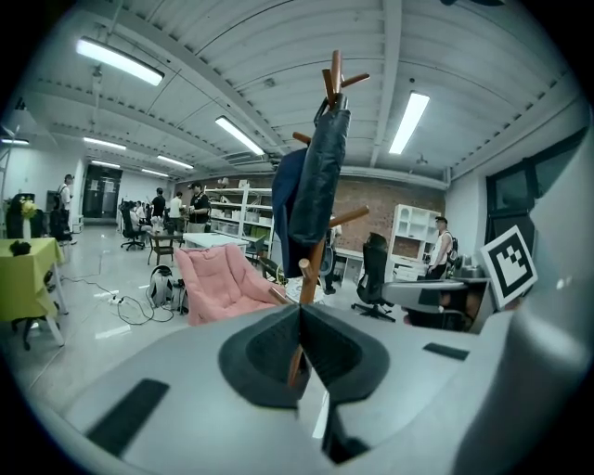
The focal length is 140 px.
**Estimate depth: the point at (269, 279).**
~1.39 metres

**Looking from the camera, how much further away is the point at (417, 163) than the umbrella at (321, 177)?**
~1.88 metres

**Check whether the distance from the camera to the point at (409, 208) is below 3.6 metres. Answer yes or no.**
yes

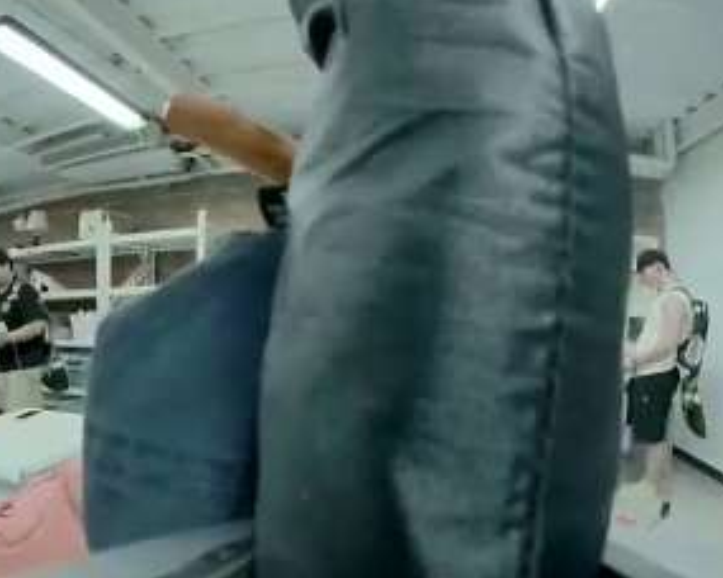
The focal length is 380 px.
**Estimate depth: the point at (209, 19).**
~1.76 metres

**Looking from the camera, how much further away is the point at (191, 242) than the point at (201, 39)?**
~0.88 metres

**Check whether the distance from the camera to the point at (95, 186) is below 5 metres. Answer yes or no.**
yes

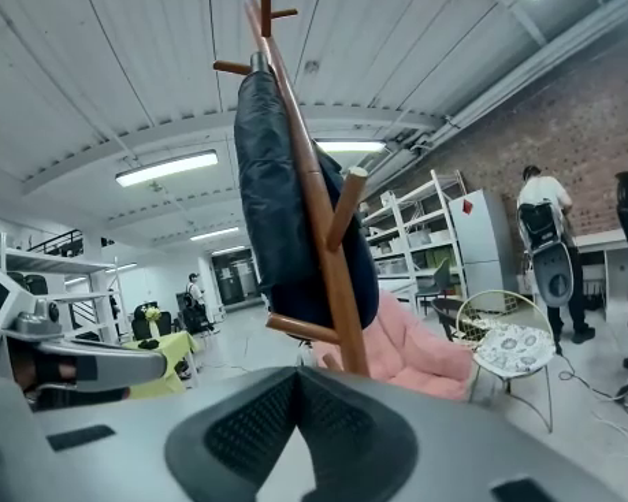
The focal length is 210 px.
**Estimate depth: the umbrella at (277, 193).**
~0.21 metres

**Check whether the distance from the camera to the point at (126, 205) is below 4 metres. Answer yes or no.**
yes

